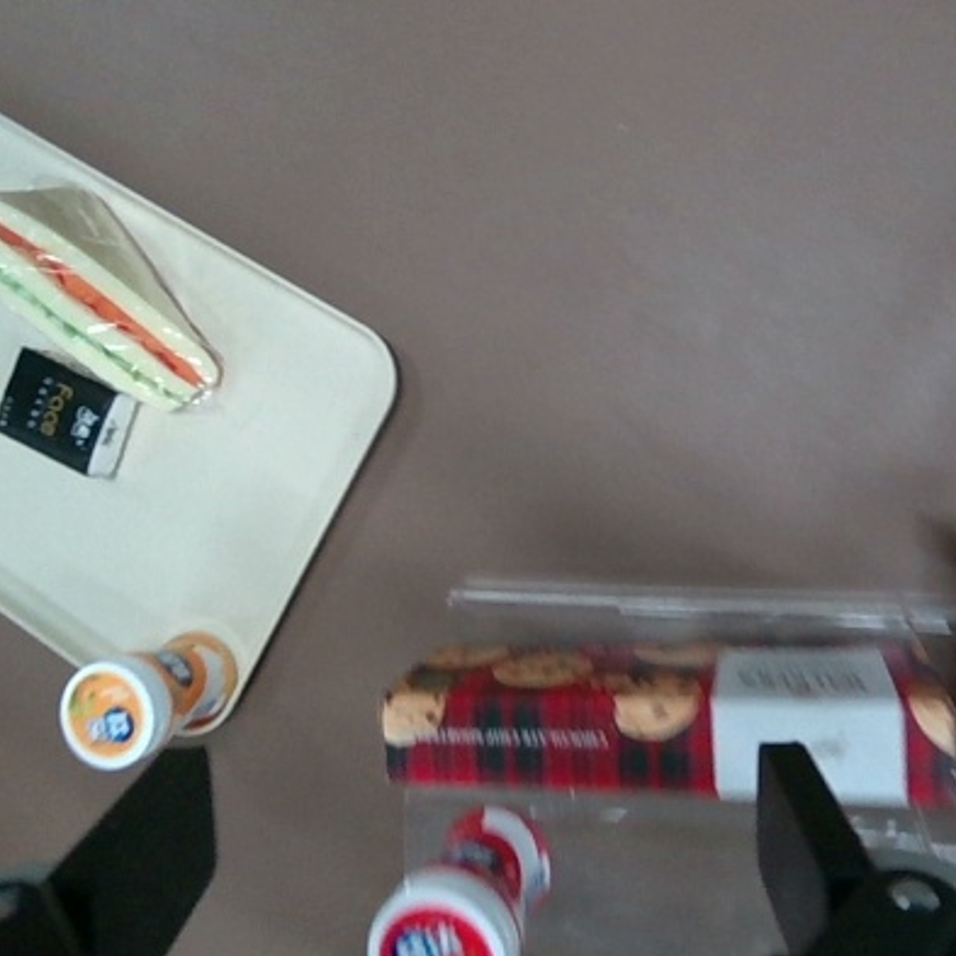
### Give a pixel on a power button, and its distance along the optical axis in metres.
I'd need a view that shows the power button, and this one doesn't.

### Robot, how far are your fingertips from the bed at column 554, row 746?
This image doesn't seem to have a bed in it.

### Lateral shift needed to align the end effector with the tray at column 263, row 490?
left by 0.161 m

